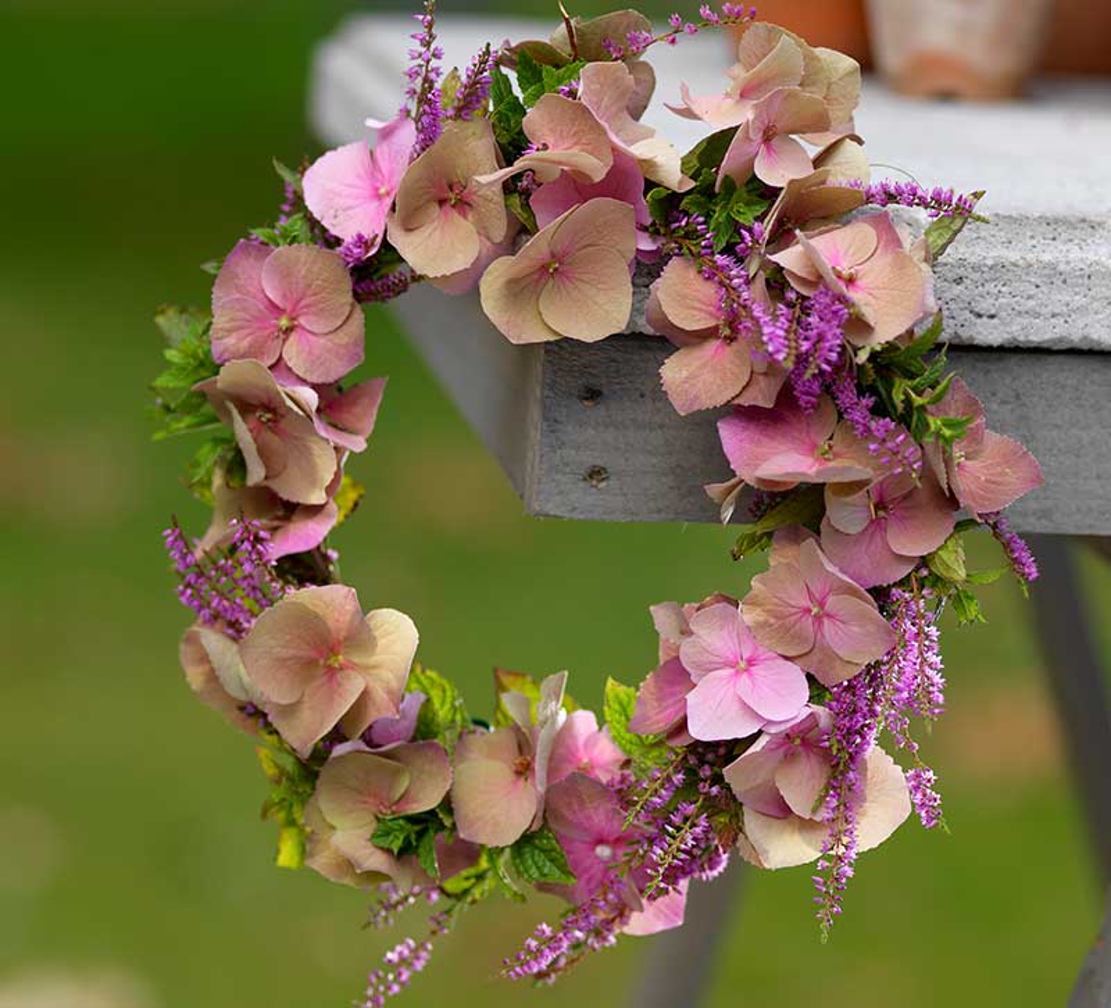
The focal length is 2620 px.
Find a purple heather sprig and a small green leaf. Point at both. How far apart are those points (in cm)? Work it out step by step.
Purple heather sprig: pixel (845, 787), depth: about 57.9 cm
Small green leaf: pixel (438, 707), depth: about 65.1 cm
Gap in the image plane: about 9.4 cm
Depth gap = 65.1 - 57.9 = 7.2 cm
Distance = sqrt(gap in the image plane^2 + depth gap^2) = sqrt(9.4^2 + 7.2^2) = 11.8 cm
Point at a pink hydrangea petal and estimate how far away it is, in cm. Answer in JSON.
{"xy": [492, 787], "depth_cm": 62.7}
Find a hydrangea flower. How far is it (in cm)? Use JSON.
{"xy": [797, 796], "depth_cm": 57.6}
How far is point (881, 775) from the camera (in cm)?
59.3
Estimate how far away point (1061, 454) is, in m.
0.61
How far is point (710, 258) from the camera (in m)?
0.57
